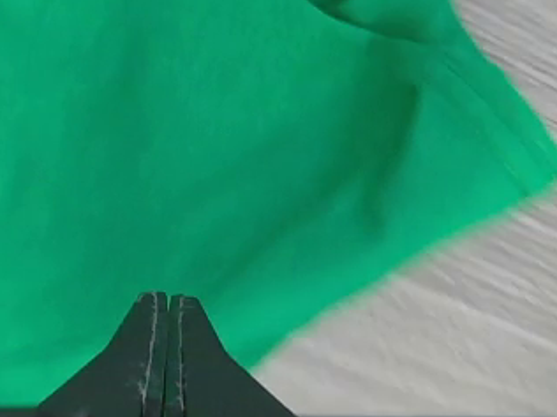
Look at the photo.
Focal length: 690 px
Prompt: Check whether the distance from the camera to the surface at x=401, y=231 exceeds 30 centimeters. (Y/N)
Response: N.

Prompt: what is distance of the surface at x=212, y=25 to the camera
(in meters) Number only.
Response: 0.18

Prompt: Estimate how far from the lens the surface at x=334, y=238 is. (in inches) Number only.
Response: 8

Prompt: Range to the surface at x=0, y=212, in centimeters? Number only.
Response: 18

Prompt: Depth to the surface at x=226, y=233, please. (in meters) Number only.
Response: 0.19

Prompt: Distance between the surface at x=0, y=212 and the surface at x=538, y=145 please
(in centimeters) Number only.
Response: 15

